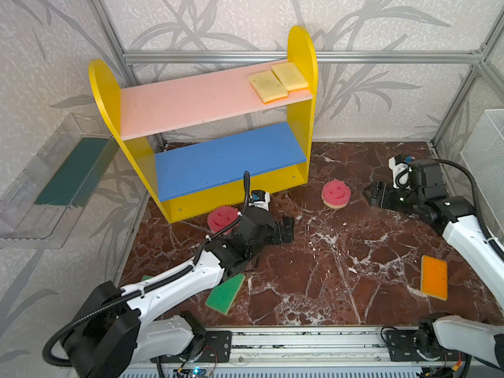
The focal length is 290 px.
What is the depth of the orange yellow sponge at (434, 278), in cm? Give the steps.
Actual size ~ 8.2 cm
Opposite edges: (419, 278), (448, 278)
Size in the image = 448 - 419 = 29 px
Distance = focal length * actual size / size in the image = 290 * 8.2 / 29 = 82.0 cm
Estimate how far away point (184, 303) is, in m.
0.824
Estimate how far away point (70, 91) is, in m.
0.764
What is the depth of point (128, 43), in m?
0.938
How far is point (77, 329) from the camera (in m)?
0.427
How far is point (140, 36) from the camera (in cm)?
92.4
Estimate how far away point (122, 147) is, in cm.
70.2
